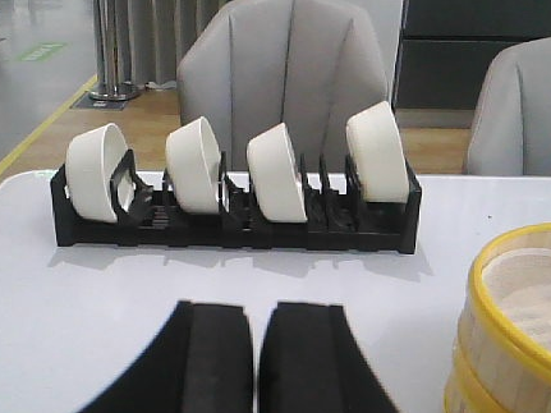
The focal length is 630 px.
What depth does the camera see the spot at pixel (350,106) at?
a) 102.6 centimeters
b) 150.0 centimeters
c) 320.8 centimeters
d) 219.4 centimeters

b)

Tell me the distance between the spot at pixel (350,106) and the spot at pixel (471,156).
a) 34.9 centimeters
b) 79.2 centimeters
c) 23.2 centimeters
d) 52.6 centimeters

d)

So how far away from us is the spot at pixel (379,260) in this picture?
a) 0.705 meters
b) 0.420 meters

a)

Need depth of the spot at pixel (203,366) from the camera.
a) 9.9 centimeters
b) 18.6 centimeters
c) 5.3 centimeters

a)

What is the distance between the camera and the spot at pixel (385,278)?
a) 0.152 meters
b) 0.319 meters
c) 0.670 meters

c)

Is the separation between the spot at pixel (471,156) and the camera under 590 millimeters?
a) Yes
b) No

b)

